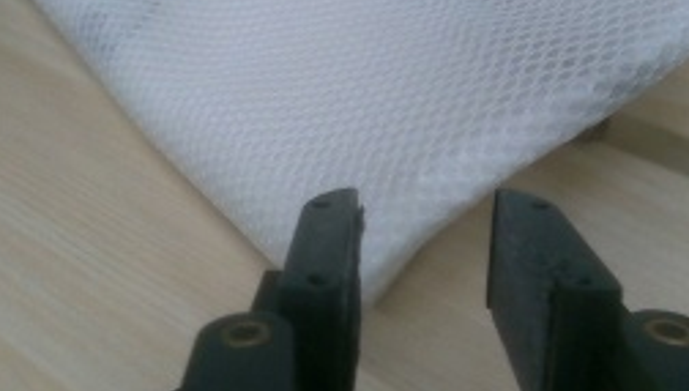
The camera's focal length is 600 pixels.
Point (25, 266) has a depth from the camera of 19 centimeters.
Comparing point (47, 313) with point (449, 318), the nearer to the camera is point (449, 318).
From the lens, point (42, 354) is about 18 centimeters away.
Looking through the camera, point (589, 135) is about 16 centimeters away.
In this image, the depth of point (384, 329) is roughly 16 centimeters.
